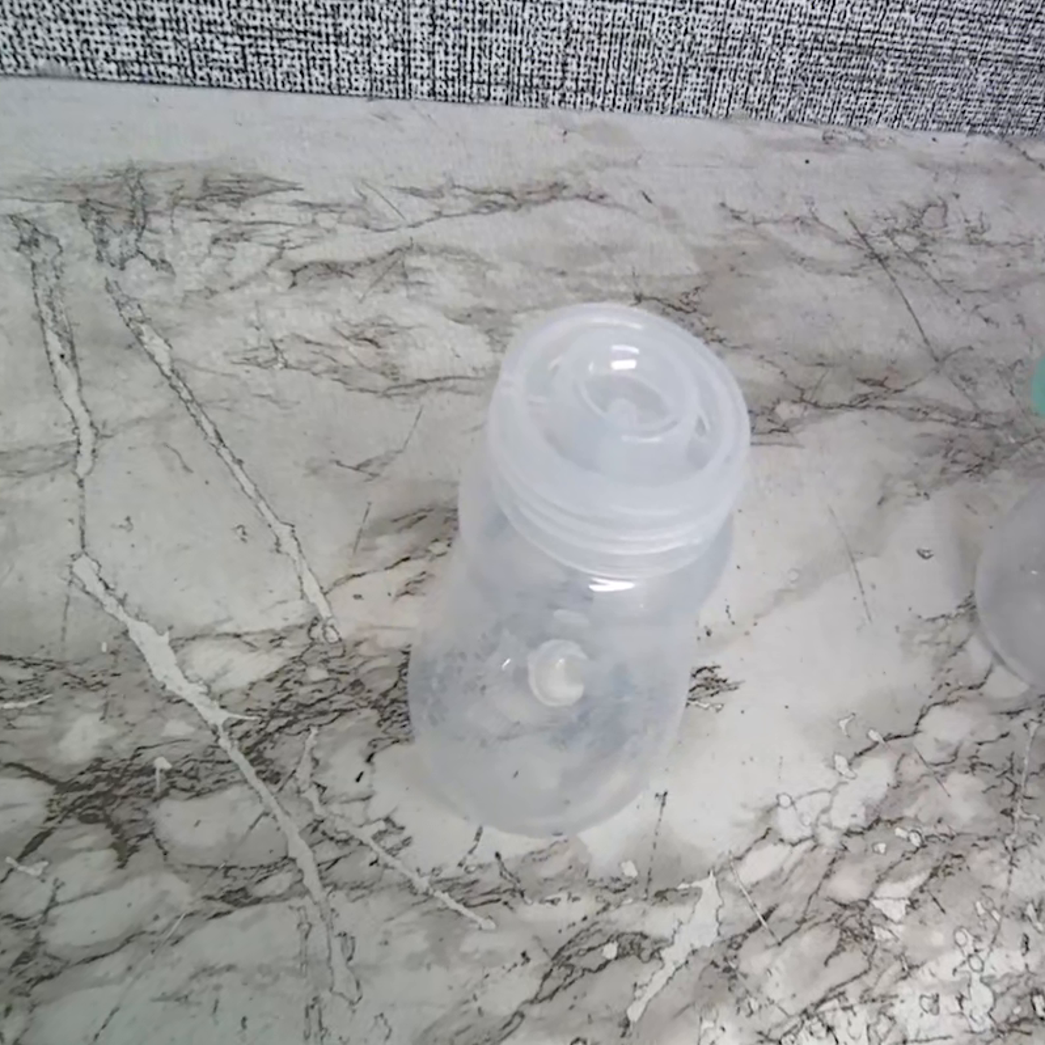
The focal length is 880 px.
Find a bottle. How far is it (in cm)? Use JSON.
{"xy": [604, 476], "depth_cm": 15.8}
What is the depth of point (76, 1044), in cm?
20.5
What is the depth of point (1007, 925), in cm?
28.1
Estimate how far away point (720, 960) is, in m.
0.253
